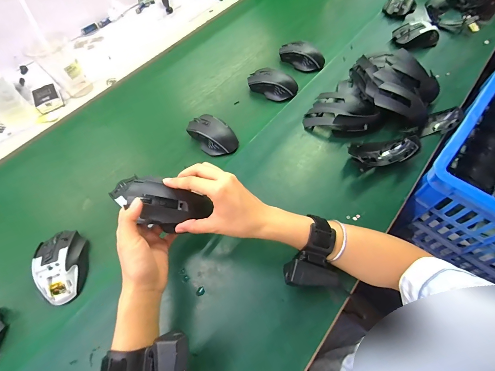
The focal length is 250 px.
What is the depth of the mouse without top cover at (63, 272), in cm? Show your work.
Opposite edges: (61, 231), (61, 305)
Physical span ≈ 12.0 cm
Span in the image = 305 - 231 = 74 px
Distance from the camera = focal length × physical span / span in the image = 250 × 12.0 / 74 = 40.5 cm
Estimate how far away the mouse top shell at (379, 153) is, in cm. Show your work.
Opposite edges: (348, 153), (420, 144)
Physical span ≈ 13.5 cm
Span in the image = √((420 - 348)² + (153 - 144)²) = 73 px
Distance from the camera = focal length × physical span / span in the image = 250 × 13.5 / 73 = 46.2 cm
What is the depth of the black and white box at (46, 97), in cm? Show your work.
Opposite edges: (34, 105), (60, 93)
Physical span ≈ 6.9 cm
Span in the image = √((60 - 34)² + (105 - 93)²) = 29 px
Distance from the camera = focal length × physical span / span in the image = 250 × 6.9 / 29 = 59.5 cm
